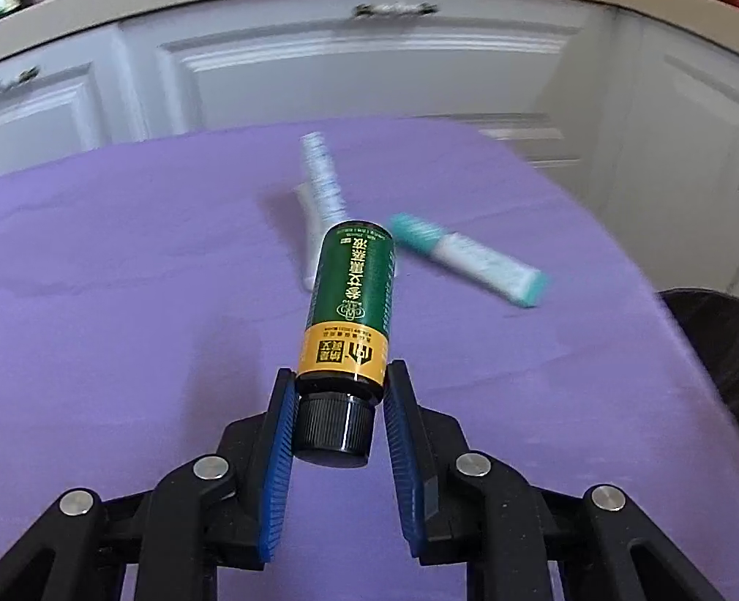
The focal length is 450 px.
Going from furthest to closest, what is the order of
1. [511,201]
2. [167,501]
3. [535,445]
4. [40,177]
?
[40,177] > [511,201] > [535,445] > [167,501]

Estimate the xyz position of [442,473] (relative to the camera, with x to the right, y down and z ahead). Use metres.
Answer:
(0.014, 0.033, 0.080)

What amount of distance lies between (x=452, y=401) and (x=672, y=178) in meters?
0.649

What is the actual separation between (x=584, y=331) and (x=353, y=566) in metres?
0.147

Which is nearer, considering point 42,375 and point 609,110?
point 42,375

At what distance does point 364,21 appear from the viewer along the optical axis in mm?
538

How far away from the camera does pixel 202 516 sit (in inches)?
2.60

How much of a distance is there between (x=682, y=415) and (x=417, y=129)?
295 mm

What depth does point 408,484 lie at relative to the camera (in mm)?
80

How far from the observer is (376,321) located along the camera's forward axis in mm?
120

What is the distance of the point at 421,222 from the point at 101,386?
0.182 metres

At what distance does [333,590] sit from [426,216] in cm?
20.8

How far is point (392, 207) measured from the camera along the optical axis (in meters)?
0.273

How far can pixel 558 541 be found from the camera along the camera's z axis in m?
0.066

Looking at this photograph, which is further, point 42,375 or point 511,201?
point 511,201

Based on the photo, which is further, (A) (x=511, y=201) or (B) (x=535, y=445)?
(A) (x=511, y=201)

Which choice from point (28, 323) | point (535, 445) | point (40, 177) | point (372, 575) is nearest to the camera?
point (372, 575)

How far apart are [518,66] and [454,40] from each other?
0.122 m

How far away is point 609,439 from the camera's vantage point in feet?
0.518

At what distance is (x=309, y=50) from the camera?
1.819 ft

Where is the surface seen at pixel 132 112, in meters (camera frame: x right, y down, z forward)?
(-0.344, -0.272, 0.547)

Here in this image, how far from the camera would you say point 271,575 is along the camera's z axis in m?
0.125

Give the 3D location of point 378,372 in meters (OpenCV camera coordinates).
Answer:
(0.002, 0.018, 0.113)
